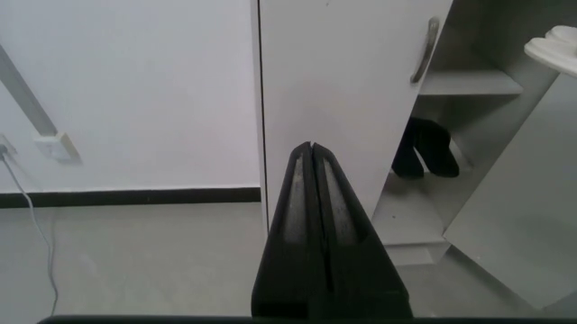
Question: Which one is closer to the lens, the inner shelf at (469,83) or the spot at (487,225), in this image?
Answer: inner shelf at (469,83)

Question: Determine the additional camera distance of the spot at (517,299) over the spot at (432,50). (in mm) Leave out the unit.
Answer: 461

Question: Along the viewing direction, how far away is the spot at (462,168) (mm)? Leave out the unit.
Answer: 723

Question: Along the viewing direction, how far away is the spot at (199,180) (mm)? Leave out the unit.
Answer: 990

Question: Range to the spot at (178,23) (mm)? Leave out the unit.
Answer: 646

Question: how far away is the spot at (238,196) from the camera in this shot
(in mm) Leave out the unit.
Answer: 1042

